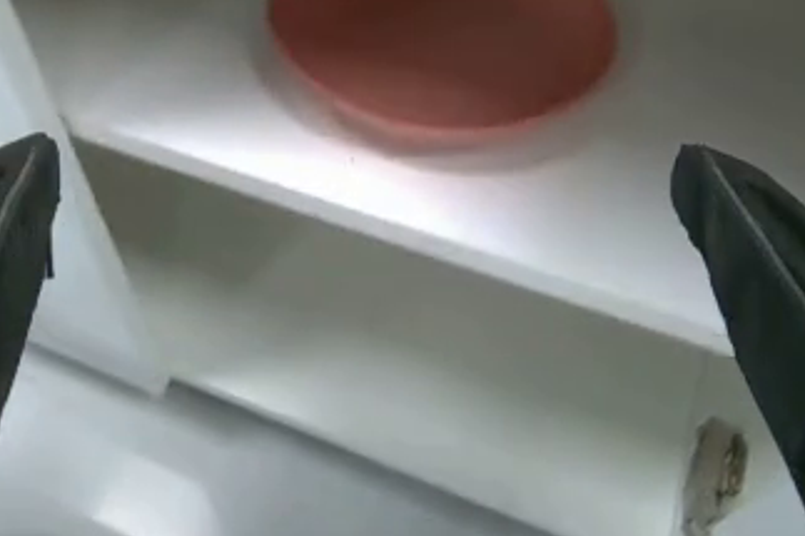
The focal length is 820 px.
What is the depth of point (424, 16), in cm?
42.0
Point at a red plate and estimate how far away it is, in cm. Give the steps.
Location: (447, 18)
Endpoints: (272, 32), (616, 32)
Span in the image = 616 − 272 = 344 px
Actual span ≈ 16.2 cm
Depth = focal length × actual span ÷ span in the image = 820 × 16.2 ÷ 344 = 38.6 cm
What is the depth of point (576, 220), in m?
0.358
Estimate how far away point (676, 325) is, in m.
0.333
